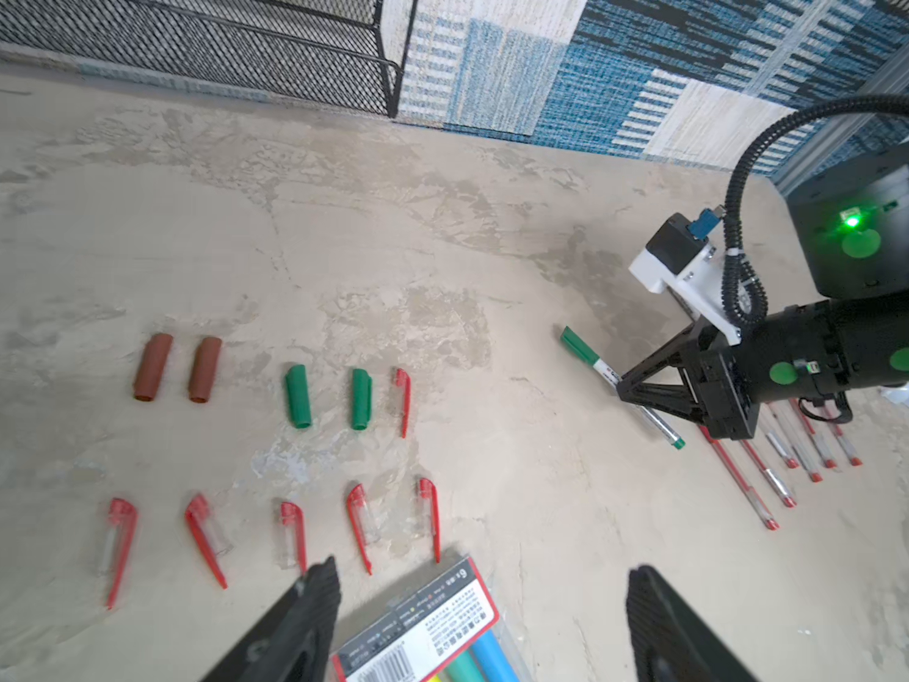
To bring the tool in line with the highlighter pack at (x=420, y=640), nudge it left.
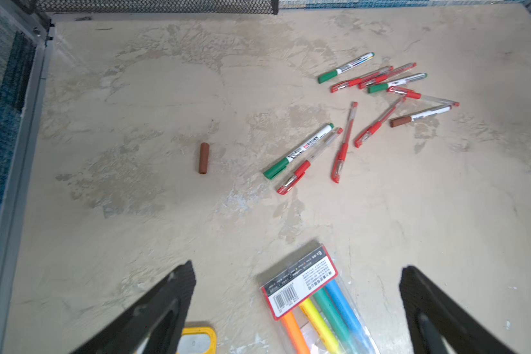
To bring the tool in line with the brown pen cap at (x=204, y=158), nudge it left.
